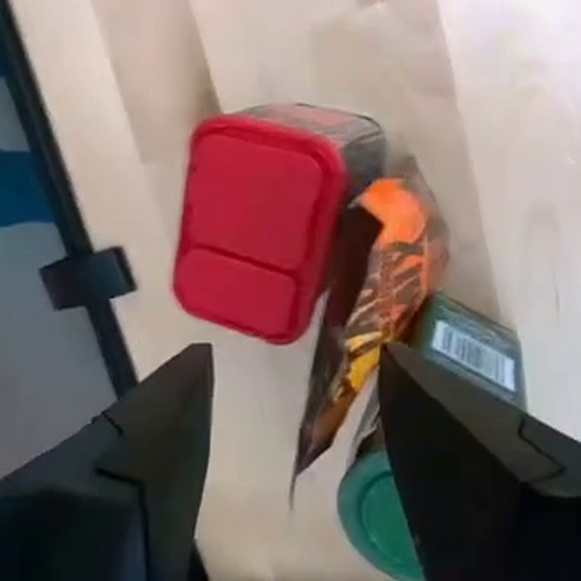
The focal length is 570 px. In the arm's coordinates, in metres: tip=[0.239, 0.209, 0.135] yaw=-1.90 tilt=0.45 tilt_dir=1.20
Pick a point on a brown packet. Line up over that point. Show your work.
Brown packet: at (382, 306)
Where the gripper would land: (375, 265)
Error right in the picture ~ 0.002 m
Error up in the picture ~ -0.015 m
Picture right, in the arm's axes = (cos(yaw), sin(yaw)) = (cos(-1.90), sin(-1.90)) = (-0.323, -0.946)
Picture up, in the arm's axes = (-sin(yaw), cos(yaw)) = (0.946, -0.323)
Move = error right * picture right + error up * picture up = 0.002 * (-0.323, -0.946) + (-0.015) * (0.946, -0.323) = (-0.015, 0.003) m
Goal = tip + move = (0.239, 0.209) + (-0.015, 0.003) = (0.224, 0.212) m
Length of the move = sqrt((-0.015)**2 + 0.003**2) = 0.015 m
Lined up to begin with (within 0.02 m)? 0.015 < 0.02, so yes
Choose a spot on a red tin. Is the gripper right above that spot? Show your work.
Red tin: at (262, 225)
Where the gripper would land: (375, 265)
Error right in the picture ~ -0.032 m
Error up in the picture ~ 0.009 m
Picture right, in the arm's axes = (cos(yaw), sin(yaw)) = (cos(-1.90), sin(-1.90)) = (-0.323, -0.946)
Picture up, in the arm's axes = (-sin(yaw), cos(yaw)) = (0.946, -0.323)
Move = error right * picture right + error up * picture up = -0.032 * (-0.323, -0.946) + 0.009 * (0.946, -0.323) = (0.019, 0.027) m
Goal = tip + move = (0.239, 0.209) + (0.019, 0.027) = (0.258, 0.236) m
Length of the move = sqrt(0.019**2 + 0.027**2) = 0.033 m
Lined up (within 0.02 m)? 0.033 >= 0.02, so no
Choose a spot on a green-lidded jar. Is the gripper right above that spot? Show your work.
Green-lidded jar: at (378, 514)
Where the gripper would land: (375, 265)
Error right in the picture ~ 0.013 m
Error up in the picture ~ -0.060 m
Picture right, in the arm's axes = (cos(yaw), sin(yaw)) = (cos(-1.90), sin(-1.90)) = (-0.323, -0.946)
Picture up, in the arm's axes = (-sin(yaw), cos(yaw)) = (0.946, -0.323)
Move = error right * picture right + error up * picture up = 0.013 * (-0.323, -0.946) + (-0.060) * (0.946, -0.323) = (-0.061, 0.007) m
Goal = tip + move = (0.239, 0.209) + (-0.061, 0.007) = (0.178, 0.216) m
Length of the move = sqrt((-0.061)**2 + 0.007**2) = 0.061 m
Lined up (within 0.02 m)? 0.061 >= 0.02, so no
